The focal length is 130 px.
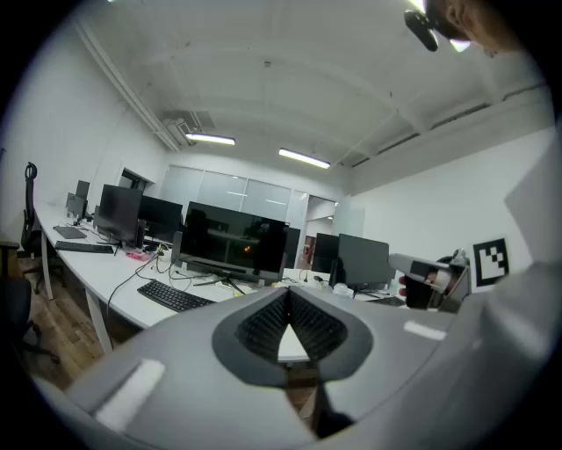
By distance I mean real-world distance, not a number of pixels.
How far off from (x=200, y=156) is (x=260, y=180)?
5.664 feet

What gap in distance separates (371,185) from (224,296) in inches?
136.01

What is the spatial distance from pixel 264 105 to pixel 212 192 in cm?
221.5

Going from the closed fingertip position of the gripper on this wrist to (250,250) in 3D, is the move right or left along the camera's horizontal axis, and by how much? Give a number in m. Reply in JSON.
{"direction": "left", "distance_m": 0.188}

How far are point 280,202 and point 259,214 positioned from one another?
600 mm

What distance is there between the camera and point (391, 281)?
95.5 centimetres

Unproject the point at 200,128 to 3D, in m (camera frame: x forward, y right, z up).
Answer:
(2.205, -1.767, 2.040)

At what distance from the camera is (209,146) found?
293.1 cm

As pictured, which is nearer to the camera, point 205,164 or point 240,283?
point 240,283

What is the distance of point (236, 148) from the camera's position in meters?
3.05

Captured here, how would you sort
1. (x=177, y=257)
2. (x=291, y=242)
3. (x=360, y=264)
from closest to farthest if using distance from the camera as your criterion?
(x=177, y=257)
(x=360, y=264)
(x=291, y=242)

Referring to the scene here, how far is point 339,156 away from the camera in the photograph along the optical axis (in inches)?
128.85

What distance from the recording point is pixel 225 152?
3.00 meters

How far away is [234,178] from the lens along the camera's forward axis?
3037 mm

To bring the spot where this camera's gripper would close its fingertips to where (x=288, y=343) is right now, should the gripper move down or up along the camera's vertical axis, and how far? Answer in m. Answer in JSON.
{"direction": "down", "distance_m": 0.381}

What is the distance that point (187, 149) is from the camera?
9.261 feet

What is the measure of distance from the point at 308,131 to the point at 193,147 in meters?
2.98

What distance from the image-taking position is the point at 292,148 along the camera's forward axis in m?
3.27

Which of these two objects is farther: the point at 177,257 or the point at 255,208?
the point at 255,208

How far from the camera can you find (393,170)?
213.3 centimetres

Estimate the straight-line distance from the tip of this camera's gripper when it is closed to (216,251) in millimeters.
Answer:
691

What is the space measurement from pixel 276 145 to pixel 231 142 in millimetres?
1284

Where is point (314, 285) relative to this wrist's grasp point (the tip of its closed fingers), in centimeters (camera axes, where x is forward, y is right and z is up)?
(87.6, 24.3, -43.6)

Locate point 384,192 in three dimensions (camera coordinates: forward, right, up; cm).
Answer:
(233.2, 209.7, 64.5)

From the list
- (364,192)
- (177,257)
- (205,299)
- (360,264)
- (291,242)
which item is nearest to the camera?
(205,299)

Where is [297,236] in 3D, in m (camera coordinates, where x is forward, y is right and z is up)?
(1.149, 0.123, -0.114)

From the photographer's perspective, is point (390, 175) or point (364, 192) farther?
point (364, 192)
